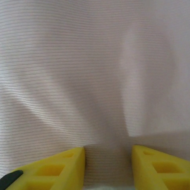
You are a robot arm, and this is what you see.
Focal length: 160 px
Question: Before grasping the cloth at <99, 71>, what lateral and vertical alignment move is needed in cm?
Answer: 0.6 centimetres left and 4.2 centimetres up should do it.

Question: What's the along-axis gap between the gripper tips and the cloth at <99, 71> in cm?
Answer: Still 3.3 centimetres.

